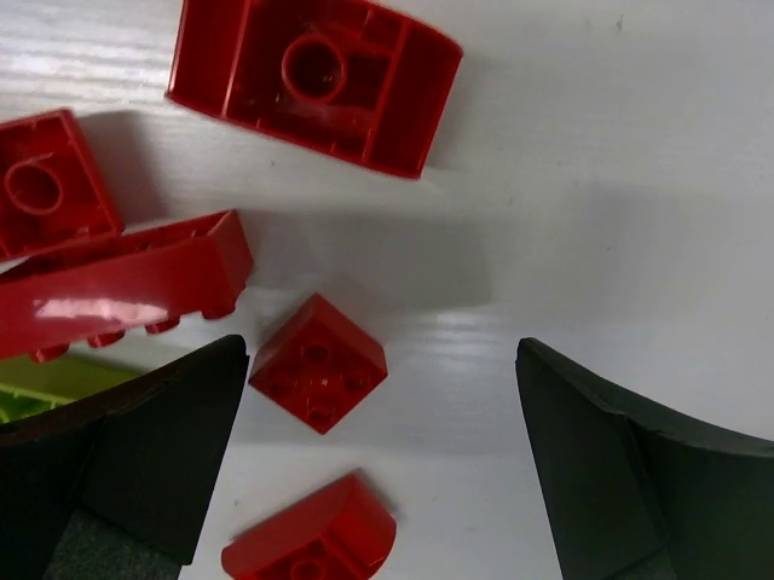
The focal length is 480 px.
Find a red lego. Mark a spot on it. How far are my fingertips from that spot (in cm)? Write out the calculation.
Where the fingertips would meet: at (379, 347), depth ≈ 14.9 cm
Red lego: at (345, 79), depth ≈ 9.8 cm
Ahead = object depth - fingertip depth = 9.8 - 14.9 = -5.1 cm
Right of the fingertips ≈ -0.5 cm
Down from the fingertips ≈ -6.2 cm
Distance = √(ahead² + right² + down²) = √((-5.1)² + (-0.5)² + (-6.2)²) = 8.0 cm
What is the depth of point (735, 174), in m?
0.159
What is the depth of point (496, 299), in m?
0.165
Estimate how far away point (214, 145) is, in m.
0.136
